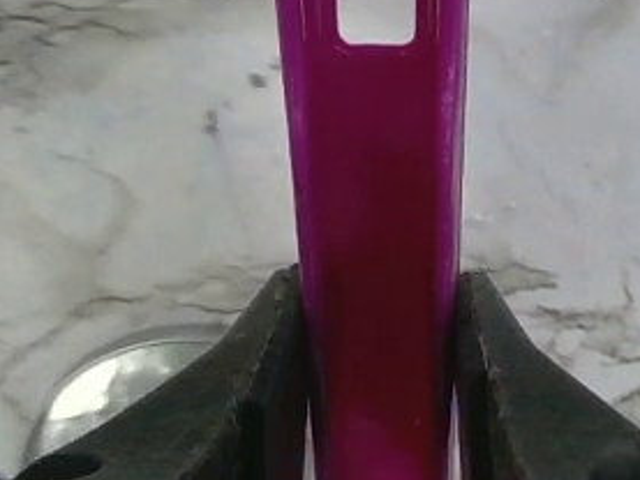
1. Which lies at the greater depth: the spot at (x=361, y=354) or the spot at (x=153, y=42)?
The spot at (x=153, y=42)
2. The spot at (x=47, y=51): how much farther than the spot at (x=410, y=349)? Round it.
10 cm
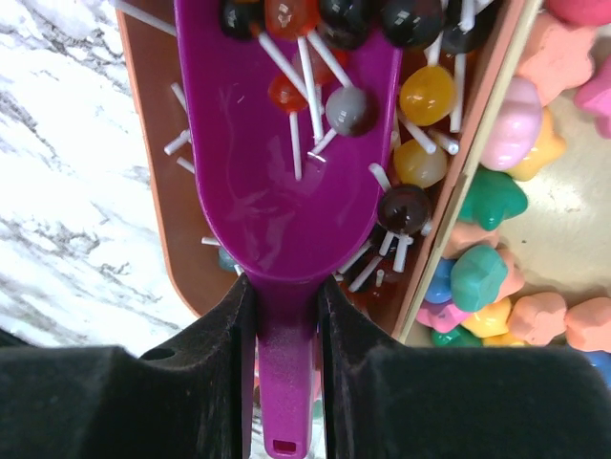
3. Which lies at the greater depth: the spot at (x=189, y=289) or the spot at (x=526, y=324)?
The spot at (x=189, y=289)
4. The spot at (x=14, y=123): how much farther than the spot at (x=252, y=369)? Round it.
10 cm
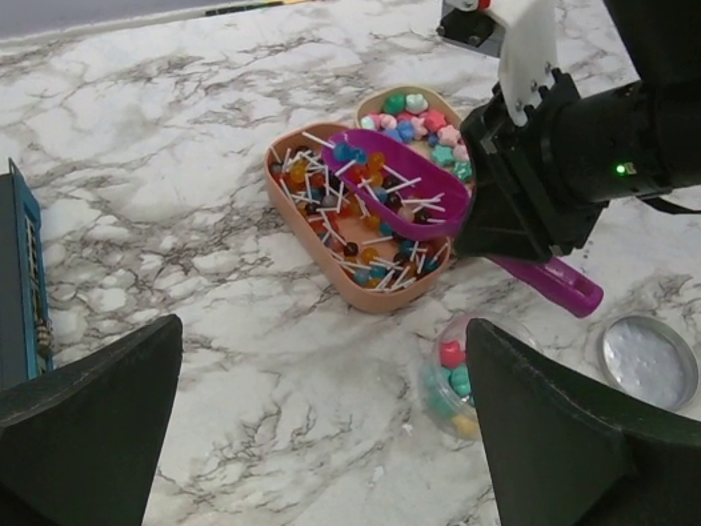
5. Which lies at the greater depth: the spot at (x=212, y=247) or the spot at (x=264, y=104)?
The spot at (x=264, y=104)
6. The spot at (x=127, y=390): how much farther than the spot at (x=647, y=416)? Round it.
3 cm
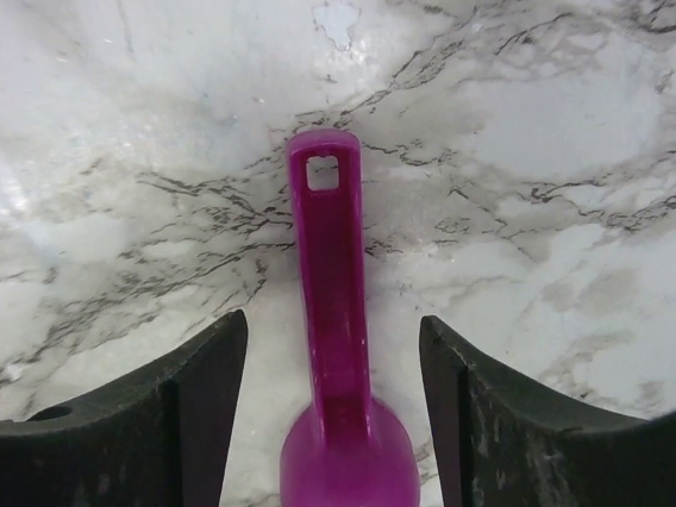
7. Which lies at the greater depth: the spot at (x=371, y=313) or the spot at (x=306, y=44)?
The spot at (x=371, y=313)
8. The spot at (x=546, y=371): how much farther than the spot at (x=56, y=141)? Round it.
5 cm
